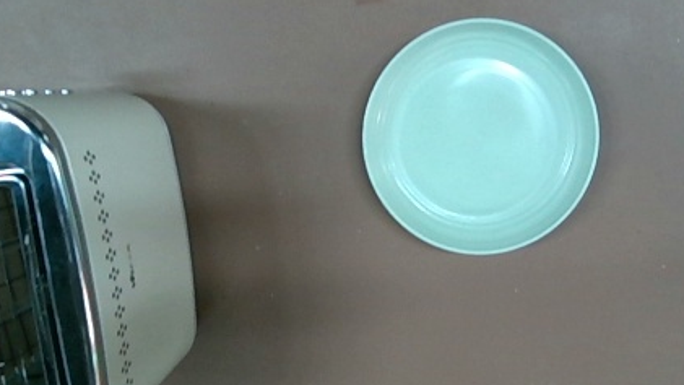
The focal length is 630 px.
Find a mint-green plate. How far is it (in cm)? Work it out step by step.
Location: (480, 121)
Endpoints: (363, 137), (598, 137)
Size in the image = 598 - 363 = 235 px
Actual size: about 20.0 cm
Distance from the camera = focal length * actual size / size in the image = 630 * 20.0 / 235 = 53.6 cm
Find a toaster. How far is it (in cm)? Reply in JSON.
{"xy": [47, 275], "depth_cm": 38.2}
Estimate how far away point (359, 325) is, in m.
0.576
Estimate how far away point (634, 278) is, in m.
0.570
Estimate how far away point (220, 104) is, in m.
0.549
